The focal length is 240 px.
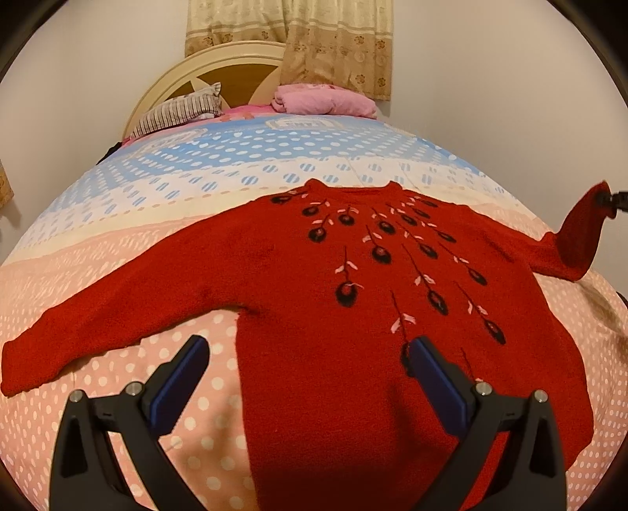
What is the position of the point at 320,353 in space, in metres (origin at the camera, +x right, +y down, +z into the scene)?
(0.010, 0.061, 0.163)

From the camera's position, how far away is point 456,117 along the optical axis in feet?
4.316

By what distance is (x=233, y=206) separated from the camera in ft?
1.101

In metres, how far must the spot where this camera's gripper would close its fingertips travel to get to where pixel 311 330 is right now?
0.047

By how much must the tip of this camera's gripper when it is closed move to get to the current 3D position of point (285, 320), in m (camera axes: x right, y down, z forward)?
(-0.015, 0.005, 0.051)

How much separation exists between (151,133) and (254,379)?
63.38 inches

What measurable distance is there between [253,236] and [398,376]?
0.209 meters

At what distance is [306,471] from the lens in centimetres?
10.5

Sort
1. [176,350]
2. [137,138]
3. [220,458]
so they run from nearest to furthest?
[220,458], [176,350], [137,138]

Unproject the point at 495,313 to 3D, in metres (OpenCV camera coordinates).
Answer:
(0.193, 0.046, 0.184)

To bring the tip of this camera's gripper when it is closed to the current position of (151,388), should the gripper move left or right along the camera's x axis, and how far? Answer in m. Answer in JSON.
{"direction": "left", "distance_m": 0.054}

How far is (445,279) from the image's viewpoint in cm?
22.1

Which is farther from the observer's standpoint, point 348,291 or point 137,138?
point 137,138

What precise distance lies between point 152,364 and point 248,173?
362 mm

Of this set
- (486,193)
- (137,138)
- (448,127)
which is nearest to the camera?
(486,193)

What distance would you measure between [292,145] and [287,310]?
548 mm

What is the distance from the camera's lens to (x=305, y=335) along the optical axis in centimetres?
17.2

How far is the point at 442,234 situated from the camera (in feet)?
0.955

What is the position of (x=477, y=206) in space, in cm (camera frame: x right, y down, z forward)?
(34.5, -12.3, 38.1)

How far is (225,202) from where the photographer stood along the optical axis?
0.343m

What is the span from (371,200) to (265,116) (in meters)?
0.994

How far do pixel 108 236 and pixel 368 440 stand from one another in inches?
16.62

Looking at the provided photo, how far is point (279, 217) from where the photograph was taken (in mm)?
302

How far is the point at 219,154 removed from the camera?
0.551 meters

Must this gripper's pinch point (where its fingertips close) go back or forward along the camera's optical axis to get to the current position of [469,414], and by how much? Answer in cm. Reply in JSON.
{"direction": "back", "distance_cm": 7.8}

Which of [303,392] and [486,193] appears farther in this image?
[486,193]
